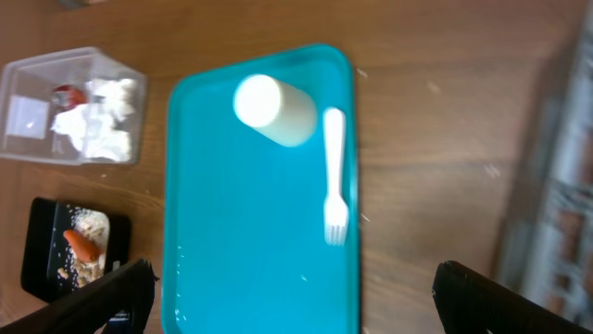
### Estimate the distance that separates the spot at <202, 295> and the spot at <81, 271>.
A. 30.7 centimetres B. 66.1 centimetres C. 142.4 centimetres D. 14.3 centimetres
A

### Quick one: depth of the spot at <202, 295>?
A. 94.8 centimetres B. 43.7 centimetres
B

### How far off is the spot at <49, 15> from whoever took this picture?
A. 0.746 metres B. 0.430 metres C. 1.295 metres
A

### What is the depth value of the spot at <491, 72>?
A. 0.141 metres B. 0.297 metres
B

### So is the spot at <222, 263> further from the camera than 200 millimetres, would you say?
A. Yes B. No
A

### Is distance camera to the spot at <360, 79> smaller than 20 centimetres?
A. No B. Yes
A

